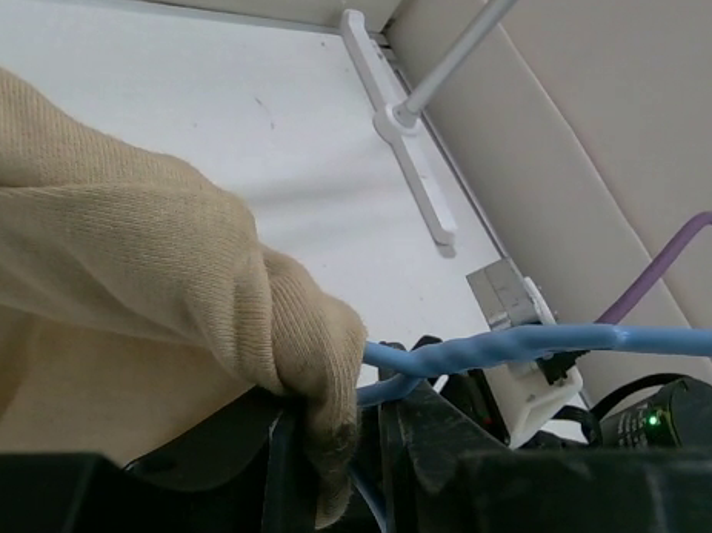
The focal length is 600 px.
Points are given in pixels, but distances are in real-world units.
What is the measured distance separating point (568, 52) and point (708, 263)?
306mm

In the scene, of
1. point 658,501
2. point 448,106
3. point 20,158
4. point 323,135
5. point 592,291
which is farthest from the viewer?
point 448,106

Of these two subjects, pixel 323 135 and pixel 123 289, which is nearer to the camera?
pixel 123 289

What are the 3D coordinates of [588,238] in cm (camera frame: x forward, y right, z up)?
(76.6, 29.9, 3.5)

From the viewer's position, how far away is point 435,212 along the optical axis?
730 millimetres

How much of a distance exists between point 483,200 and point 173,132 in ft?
1.50

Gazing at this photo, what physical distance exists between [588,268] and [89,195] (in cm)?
75.1

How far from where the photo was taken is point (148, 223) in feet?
0.35

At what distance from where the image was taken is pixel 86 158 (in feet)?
0.37

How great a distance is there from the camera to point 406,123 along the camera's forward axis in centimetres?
77.0

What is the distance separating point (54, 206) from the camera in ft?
0.35

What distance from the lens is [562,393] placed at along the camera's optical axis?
26.8cm

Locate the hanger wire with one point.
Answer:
(617, 338)

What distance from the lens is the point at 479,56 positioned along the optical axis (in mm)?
833

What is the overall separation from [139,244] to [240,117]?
570 millimetres

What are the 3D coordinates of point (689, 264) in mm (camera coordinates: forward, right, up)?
(689, 391, 2)

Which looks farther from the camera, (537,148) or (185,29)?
(537,148)

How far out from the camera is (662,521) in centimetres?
3.0
